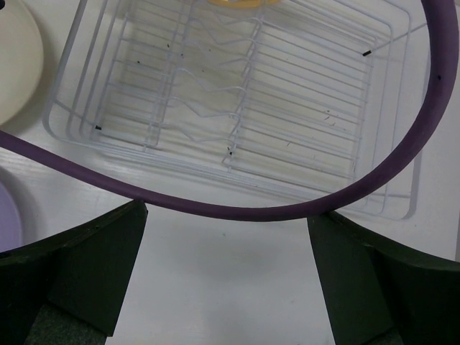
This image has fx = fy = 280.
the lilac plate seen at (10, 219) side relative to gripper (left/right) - left
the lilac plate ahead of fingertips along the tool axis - 7.3 cm
